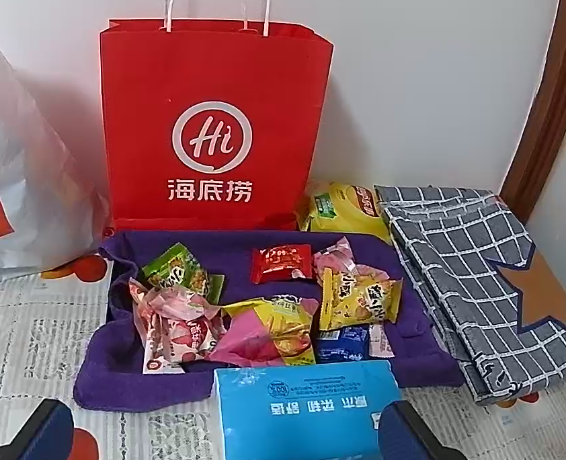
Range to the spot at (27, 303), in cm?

roughly 38.9 centimeters

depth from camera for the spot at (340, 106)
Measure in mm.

roughly 574 millimeters

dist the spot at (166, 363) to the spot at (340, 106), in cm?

roughly 41.9 centimeters

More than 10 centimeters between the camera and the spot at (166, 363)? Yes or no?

yes

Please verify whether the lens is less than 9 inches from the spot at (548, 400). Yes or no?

no

